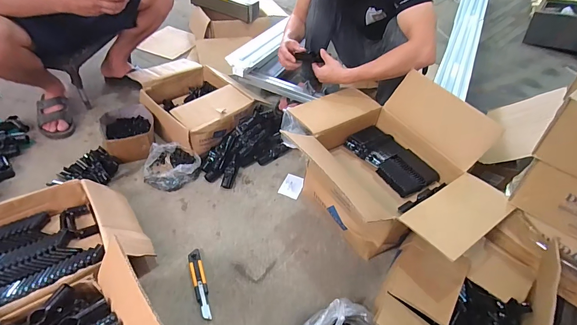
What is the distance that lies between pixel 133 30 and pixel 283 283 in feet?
3.592

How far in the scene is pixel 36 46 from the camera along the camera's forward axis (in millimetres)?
1022

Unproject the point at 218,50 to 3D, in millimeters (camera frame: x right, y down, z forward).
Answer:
(-352, -562, 1657)

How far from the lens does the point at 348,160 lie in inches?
37.90

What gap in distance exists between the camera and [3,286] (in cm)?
72.7

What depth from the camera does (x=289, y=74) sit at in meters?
1.516

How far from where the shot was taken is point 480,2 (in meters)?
1.995

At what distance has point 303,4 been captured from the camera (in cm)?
121.5

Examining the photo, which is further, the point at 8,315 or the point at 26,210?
the point at 26,210

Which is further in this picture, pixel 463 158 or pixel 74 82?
pixel 74 82

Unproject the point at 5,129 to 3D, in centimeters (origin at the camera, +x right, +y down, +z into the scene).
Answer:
(-98.2, -11.5, 114.2)

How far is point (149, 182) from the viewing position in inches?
41.45

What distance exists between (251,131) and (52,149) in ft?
2.180

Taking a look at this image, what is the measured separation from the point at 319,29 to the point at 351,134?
464 millimetres

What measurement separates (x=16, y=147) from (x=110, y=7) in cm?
56.3

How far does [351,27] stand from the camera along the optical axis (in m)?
1.224

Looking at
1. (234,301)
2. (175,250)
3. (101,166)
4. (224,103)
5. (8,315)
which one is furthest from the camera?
(224,103)

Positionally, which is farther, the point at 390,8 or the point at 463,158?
the point at 390,8

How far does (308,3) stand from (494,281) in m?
1.046

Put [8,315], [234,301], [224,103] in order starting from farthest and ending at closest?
[224,103] > [234,301] > [8,315]

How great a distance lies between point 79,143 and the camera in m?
1.134

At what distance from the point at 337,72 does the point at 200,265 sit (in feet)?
2.218

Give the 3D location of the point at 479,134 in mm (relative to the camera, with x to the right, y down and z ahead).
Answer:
(482, -70, 833)
